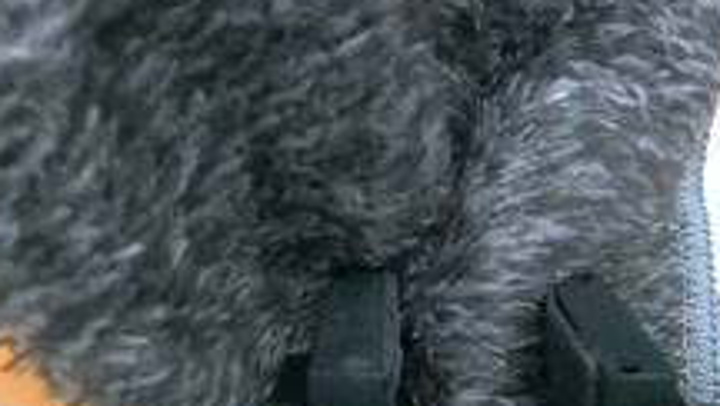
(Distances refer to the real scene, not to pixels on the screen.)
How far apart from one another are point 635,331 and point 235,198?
0.158 ft

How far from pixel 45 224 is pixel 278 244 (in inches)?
1.07

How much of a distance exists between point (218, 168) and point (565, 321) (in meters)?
0.044

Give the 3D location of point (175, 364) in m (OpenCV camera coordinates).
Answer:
(-0.021, 0.019, 0.084)

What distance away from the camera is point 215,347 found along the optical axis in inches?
3.41

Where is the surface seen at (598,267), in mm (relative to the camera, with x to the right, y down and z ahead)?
(31, 8, 92)

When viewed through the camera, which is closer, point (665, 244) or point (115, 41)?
point (115, 41)

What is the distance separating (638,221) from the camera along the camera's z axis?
0.309 feet

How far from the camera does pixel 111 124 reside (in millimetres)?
75

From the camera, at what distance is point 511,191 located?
0.092m

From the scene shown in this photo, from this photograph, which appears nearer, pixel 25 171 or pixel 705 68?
pixel 25 171

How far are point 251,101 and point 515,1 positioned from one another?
0.035 metres

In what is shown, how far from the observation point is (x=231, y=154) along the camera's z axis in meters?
0.084

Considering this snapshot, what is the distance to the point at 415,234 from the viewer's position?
0.308 ft

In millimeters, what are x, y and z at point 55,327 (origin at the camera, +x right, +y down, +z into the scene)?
(-32, 13, 76)

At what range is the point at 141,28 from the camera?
0.242 feet

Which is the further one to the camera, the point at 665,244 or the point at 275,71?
the point at 665,244

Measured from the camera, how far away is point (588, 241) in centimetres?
9.1

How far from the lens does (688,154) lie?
0.320 feet

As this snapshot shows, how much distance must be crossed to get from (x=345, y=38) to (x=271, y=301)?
0.033 meters

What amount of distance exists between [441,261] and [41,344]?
0.048 meters
